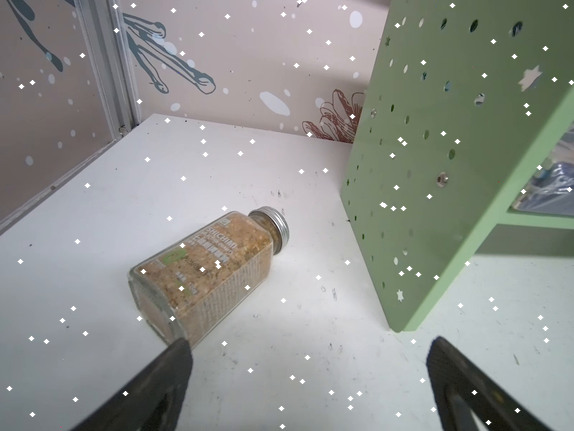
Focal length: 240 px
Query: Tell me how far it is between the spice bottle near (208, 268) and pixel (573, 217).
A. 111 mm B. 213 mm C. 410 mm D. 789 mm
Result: B
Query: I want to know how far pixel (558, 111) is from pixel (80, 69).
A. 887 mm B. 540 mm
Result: B
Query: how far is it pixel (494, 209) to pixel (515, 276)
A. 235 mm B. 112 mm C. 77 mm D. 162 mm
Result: A
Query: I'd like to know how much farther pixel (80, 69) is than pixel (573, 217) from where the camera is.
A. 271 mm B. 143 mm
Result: A
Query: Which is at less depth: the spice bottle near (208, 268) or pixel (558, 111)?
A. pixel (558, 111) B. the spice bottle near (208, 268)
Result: A
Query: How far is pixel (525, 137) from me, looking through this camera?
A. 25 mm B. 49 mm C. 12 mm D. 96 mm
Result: D
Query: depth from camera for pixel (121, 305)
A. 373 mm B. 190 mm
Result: B
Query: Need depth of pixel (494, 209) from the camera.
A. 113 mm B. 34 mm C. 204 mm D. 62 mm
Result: A
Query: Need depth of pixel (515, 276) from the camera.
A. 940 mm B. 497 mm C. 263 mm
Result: C
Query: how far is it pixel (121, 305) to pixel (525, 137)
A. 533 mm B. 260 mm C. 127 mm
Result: B
